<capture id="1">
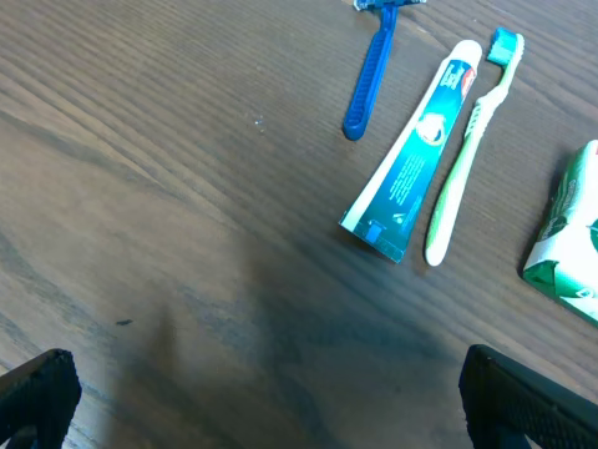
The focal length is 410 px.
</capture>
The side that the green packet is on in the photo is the right.
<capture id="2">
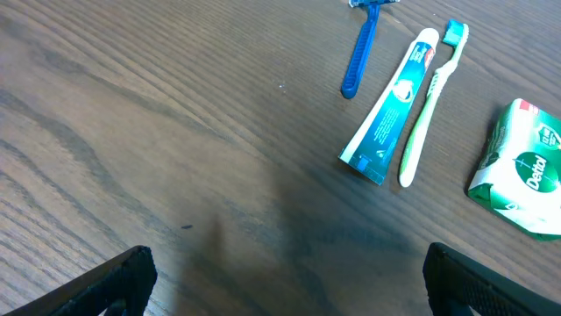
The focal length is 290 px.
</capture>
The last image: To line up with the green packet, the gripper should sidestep right.
